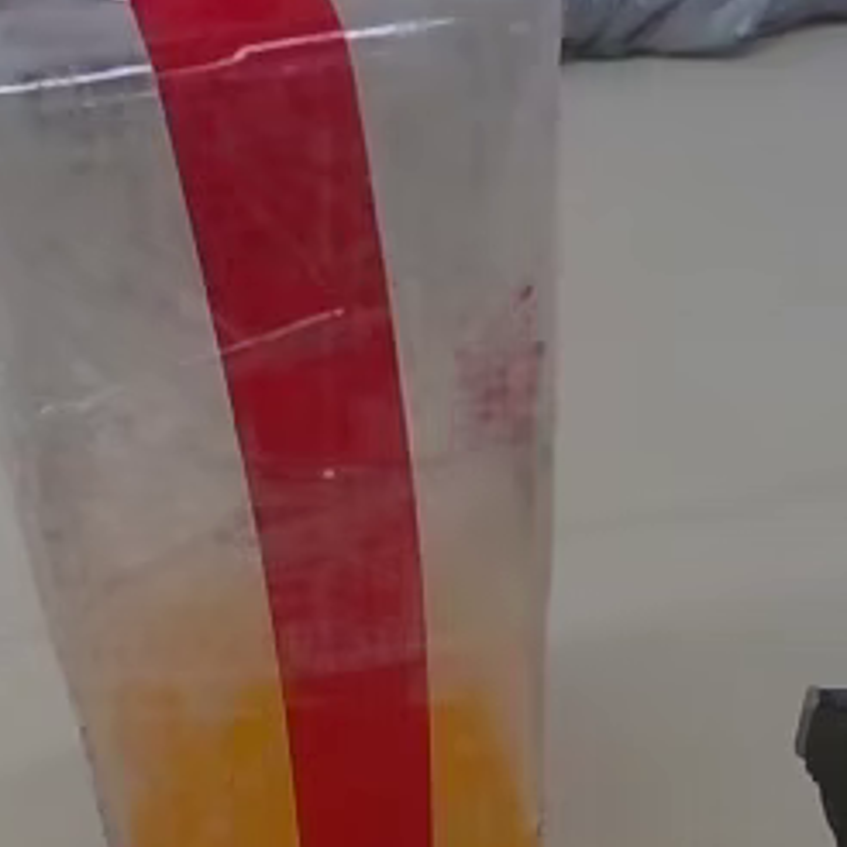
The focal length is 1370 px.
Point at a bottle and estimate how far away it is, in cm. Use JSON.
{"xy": [239, 56], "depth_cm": 8.9}
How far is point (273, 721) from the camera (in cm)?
11.7
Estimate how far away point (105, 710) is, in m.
0.119
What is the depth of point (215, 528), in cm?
10.7
